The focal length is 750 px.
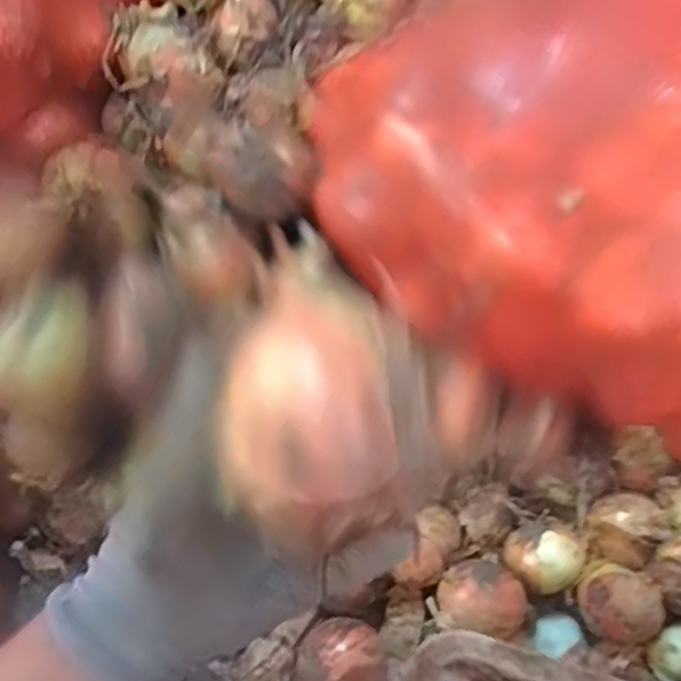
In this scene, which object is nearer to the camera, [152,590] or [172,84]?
[152,590]

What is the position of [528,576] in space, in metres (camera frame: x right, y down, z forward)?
(0.181, 0.228, 0.690)

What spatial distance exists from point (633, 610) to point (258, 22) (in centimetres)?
65.0

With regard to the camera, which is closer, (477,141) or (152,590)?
(152,590)

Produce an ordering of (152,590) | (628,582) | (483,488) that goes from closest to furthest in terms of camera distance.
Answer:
1. (152,590)
2. (628,582)
3. (483,488)

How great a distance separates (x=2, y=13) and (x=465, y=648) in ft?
1.950

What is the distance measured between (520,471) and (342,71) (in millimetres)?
432

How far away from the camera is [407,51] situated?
0.775 m

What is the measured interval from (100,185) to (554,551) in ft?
1.804

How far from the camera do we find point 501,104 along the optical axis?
713mm

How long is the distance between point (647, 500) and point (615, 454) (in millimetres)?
60

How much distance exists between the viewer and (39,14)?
68.2 cm

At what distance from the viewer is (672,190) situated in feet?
1.943

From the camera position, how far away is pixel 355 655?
0.642 meters

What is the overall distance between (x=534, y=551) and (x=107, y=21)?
0.629 meters

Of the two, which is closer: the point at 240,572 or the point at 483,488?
the point at 240,572

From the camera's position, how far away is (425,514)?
2.317ft

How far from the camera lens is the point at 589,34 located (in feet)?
2.442

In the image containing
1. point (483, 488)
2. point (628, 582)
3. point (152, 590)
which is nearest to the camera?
point (152, 590)

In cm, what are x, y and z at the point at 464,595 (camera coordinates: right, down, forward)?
(11.5, 23.5, 66.2)

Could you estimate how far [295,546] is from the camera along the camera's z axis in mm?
349

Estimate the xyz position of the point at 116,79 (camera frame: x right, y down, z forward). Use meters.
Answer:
(-0.202, -0.234, 0.745)

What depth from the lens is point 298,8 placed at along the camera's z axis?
0.809 m
